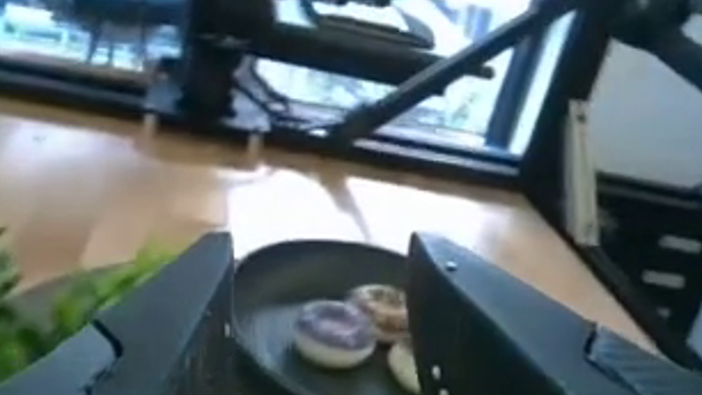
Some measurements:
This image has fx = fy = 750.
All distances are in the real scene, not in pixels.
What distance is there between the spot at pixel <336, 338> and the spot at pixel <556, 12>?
0.480 meters.
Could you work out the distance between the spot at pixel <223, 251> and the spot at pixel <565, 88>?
0.754 meters.
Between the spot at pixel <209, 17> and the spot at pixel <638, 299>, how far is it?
0.457 meters.
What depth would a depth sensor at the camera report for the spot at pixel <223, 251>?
0.096 meters.
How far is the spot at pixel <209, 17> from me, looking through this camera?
0.702 meters.
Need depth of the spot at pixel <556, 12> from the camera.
0.773 meters.
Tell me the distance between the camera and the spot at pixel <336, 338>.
0.440 meters.
